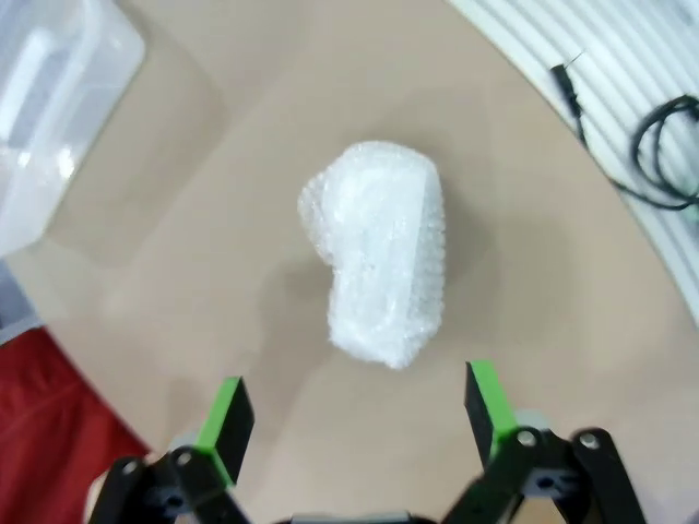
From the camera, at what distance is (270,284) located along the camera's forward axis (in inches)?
13.98

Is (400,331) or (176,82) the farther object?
(176,82)

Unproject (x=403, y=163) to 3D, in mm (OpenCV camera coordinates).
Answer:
(31, -63, 230)

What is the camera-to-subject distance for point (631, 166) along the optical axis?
38.2 centimetres

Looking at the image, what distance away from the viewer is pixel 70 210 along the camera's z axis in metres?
0.383

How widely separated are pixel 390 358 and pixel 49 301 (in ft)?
1.520

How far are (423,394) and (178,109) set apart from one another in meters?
0.355

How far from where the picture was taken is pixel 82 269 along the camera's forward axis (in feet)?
1.310

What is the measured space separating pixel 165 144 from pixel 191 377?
24.6cm

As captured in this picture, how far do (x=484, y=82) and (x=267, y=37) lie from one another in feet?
0.621

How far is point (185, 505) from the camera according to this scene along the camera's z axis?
91 mm

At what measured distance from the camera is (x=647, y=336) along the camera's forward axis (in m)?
0.300

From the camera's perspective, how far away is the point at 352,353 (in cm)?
27.7

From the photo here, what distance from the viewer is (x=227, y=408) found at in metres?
0.123

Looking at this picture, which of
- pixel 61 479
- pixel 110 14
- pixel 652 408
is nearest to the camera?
pixel 110 14

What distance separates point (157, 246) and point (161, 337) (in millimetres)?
103

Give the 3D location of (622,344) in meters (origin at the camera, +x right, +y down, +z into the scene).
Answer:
(0.253, 0.071, 0.307)

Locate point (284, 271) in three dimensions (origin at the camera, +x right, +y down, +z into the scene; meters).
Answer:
(-0.060, 0.003, 0.350)

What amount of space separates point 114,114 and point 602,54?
1.830 ft

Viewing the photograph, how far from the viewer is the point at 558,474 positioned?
0.262 feet

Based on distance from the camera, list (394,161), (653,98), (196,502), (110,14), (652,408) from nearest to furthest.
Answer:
(196,502) → (394,161) → (110,14) → (652,408) → (653,98)

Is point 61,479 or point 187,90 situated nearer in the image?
point 187,90

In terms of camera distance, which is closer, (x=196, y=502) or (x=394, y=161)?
(x=196, y=502)
